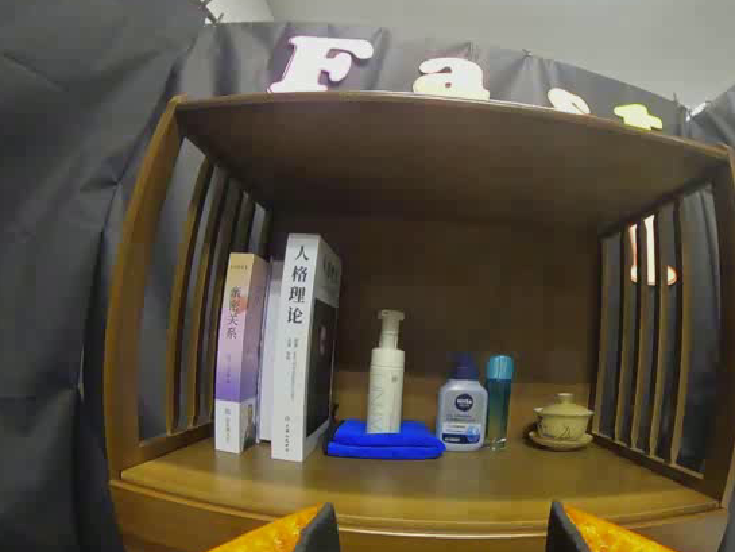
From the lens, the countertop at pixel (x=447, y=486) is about 0.353 m away.
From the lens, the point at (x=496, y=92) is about 1.065 m away.
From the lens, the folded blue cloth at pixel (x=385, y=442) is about 0.456 m away.
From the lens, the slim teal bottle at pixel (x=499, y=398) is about 0.522 m away.
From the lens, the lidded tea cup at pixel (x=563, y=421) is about 0.496 m away.
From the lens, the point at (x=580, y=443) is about 0.477 m away.
